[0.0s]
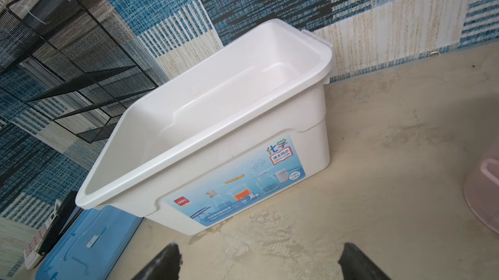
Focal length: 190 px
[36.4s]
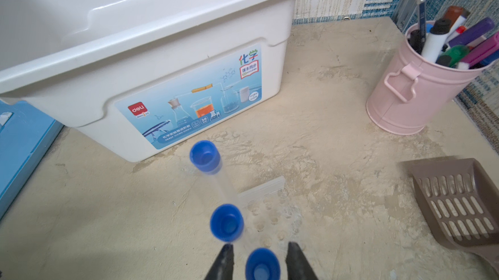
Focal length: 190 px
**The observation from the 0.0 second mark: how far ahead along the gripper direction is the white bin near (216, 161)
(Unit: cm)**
13.4

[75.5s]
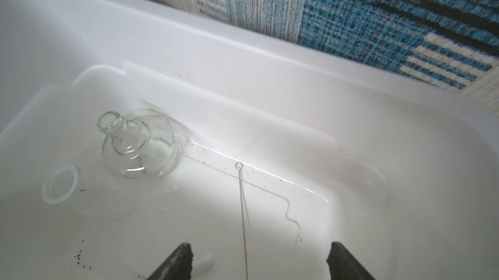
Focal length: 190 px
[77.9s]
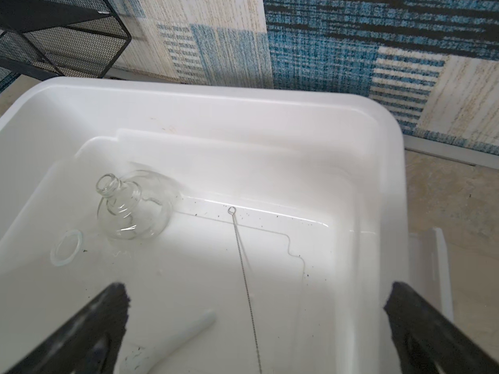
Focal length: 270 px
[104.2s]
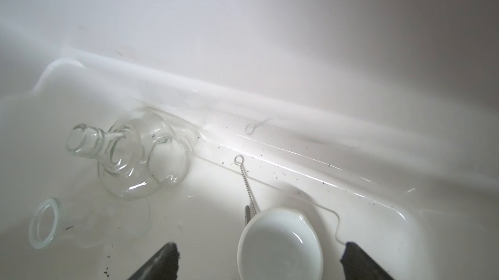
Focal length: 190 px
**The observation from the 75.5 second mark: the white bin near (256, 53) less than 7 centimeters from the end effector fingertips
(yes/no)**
no

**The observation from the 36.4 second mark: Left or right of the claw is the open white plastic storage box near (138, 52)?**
left

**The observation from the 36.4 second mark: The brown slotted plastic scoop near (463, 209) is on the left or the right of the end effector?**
right

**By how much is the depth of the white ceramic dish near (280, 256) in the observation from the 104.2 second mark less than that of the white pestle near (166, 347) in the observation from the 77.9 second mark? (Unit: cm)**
10.5

